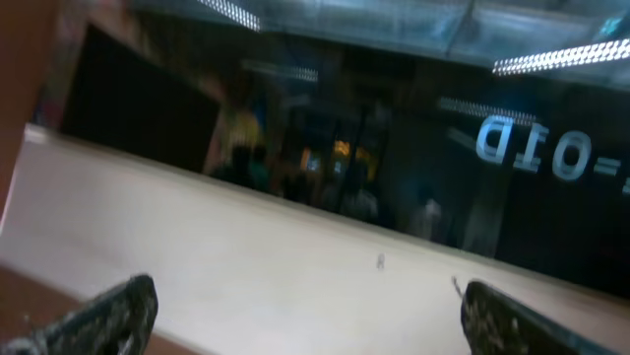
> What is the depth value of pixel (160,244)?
roughly 81 cm
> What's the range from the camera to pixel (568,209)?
roughly 68 cm
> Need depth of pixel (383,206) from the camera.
roughly 78 cm
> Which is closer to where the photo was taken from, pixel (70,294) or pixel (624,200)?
pixel (624,200)
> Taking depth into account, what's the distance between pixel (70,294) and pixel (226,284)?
roughly 46 cm
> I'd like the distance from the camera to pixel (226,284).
roughly 76 cm
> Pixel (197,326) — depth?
roughly 76 cm
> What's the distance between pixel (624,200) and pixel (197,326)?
roughly 98 cm
